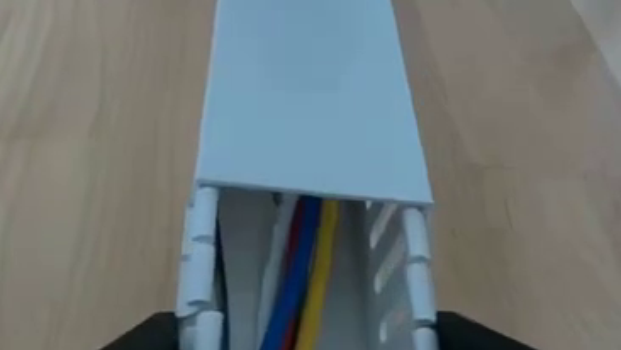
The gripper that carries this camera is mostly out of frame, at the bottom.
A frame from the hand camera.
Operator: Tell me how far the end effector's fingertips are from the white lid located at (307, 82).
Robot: approx. 58 millimeters
